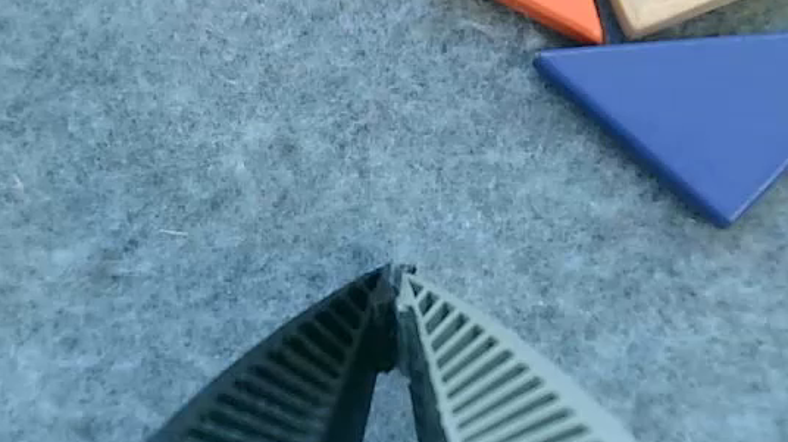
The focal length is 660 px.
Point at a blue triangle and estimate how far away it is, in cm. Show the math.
Location: (719, 112)
Edge pixels: (714, 39), (726, 225)
Span in the image = sqrt((726 - 714)**2 + (225 - 39)**2) = 186 px
Real span ~ 3.4 cm
Depth = focal length * real span / span in the image = 660 * 3.4 / 186 = 12.1 cm
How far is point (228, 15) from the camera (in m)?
0.147
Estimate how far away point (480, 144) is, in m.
0.136
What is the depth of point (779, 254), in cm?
12.5
